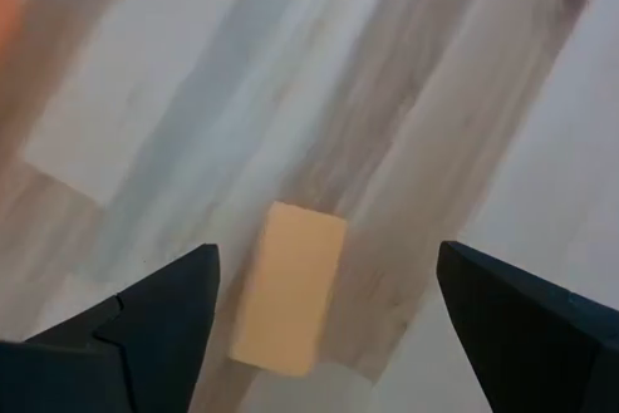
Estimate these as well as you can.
1. pointing at the pale orange block located at (289, 289): required horizontal and vertical move
Give it in millimetres.
left by 11 millimeters / down by 33 millimeters
2. How much reach is still needed along the approach axis to get level with the pale orange block located at (289, 289) in millimetres?
37 millimeters
